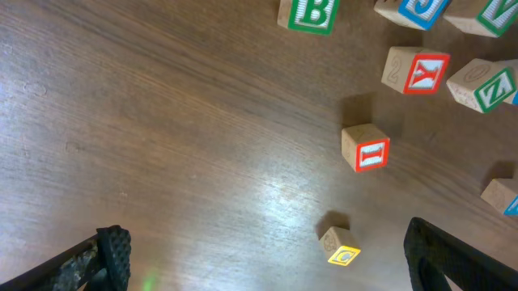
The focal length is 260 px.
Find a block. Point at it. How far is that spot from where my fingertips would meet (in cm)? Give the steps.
Where the fingertips would meet: pixel (256, 238), depth ≈ 9.5 cm
Block: pixel (416, 65), depth ≈ 19.3 cm
Ahead = object depth - fingertip depth = 19.3 - 9.5 = 9.8 cm
Right of the fingertips ≈ 11.7 cm
Down from the fingertips ≈ -9.4 cm
Total distance = sqrt(ahead^2 + right^2 + down^2) = sqrt(9.8^2 + 11.7^2 + (-9.4)^2) = 17.9 cm
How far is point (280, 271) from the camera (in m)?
0.348
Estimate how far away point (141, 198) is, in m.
0.255
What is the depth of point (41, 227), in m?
0.255
